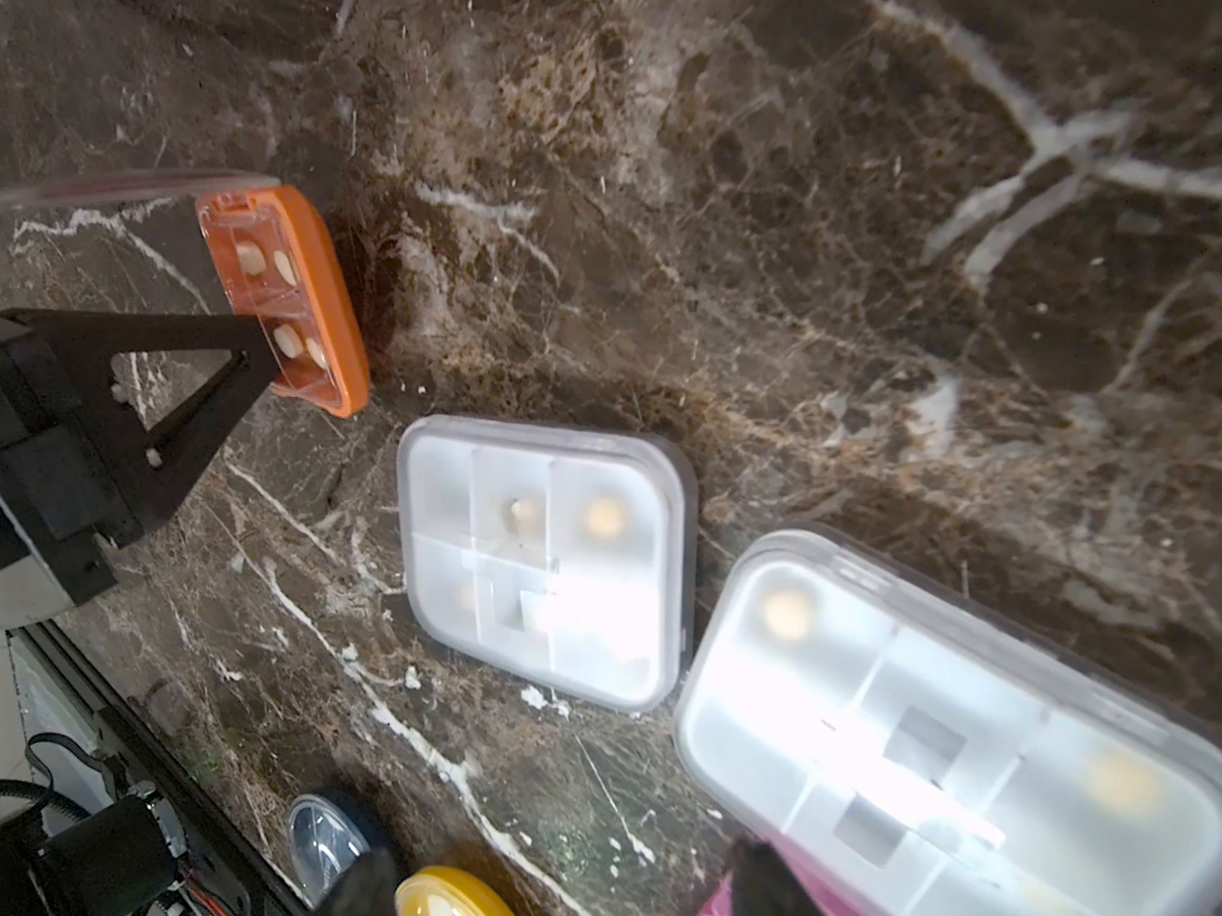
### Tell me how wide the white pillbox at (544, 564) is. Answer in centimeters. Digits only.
7

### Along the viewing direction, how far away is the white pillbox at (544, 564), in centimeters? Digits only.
18

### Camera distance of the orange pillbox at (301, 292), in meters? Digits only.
0.21

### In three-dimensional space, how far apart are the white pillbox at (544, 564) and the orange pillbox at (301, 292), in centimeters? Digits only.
11

